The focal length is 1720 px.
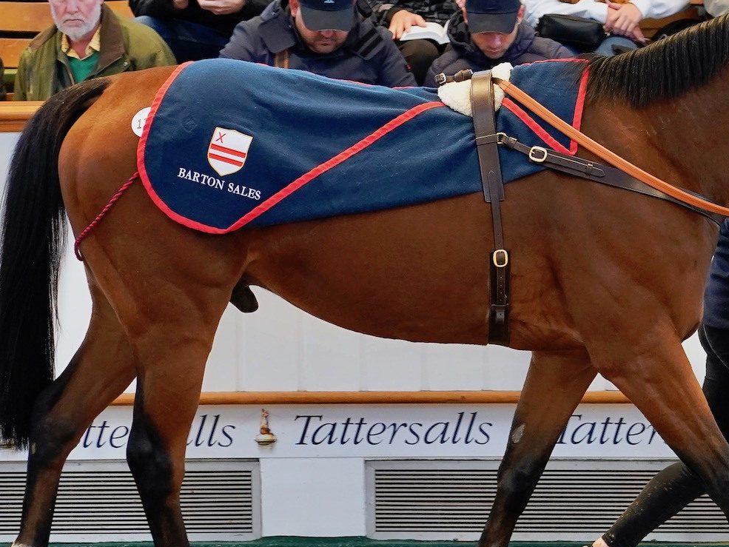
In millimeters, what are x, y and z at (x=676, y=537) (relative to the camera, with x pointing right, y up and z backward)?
(1144, -972, -6253)

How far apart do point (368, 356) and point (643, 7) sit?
2372 millimetres

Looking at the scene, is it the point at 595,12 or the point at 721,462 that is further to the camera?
the point at 595,12

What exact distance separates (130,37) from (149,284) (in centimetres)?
206

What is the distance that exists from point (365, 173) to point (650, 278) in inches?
34.3

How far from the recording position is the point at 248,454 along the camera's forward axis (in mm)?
6335

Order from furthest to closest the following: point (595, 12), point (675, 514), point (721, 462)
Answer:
1. point (595, 12)
2. point (675, 514)
3. point (721, 462)

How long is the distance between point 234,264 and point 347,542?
1639mm

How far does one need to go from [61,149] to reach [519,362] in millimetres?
1860

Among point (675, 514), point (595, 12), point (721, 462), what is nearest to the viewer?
point (721, 462)

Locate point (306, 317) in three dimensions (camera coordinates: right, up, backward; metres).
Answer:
(-0.21, -0.16, -6.22)

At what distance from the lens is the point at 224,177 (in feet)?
16.3

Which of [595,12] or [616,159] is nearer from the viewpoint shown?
[616,159]

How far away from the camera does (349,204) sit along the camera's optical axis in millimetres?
4953

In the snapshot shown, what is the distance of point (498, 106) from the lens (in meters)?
4.96

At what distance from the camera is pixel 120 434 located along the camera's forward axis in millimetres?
6333

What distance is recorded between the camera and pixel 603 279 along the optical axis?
4.84 meters

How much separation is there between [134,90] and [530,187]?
1.26 metres

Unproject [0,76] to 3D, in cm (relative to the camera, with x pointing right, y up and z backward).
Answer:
(-148, 80, -710)

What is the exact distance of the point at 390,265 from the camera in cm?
501

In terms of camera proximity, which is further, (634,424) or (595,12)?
(595,12)

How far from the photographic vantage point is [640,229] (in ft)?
15.8

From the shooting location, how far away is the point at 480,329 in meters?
5.04
